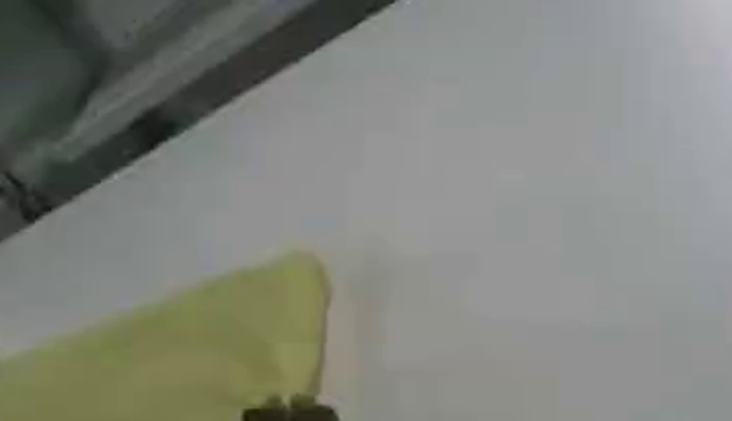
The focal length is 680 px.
Estimate how far from the lens the point at x=99, y=374 is. (in cm) -> ~33.6 cm
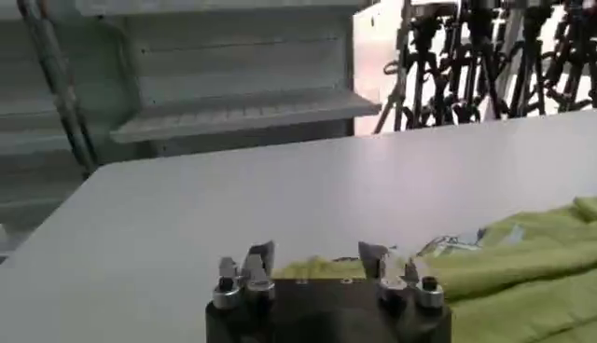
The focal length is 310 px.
Estimate how far from the lens the point at x=504, y=75 is. (in cm) -> ~157.2 cm
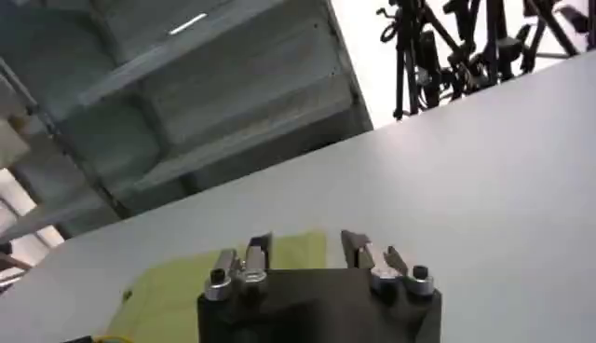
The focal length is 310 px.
Estimate how far from the lens the point at x=114, y=101 is. (in cm) -> ~125.0 cm
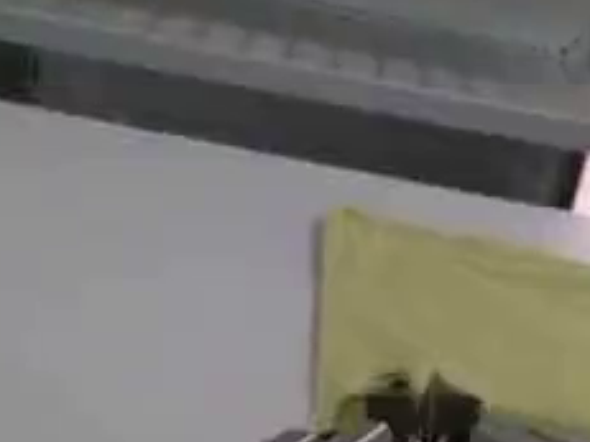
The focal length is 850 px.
Estimate how far from the lens the point at x=404, y=330 is. (in cm) -> ~37.9 cm
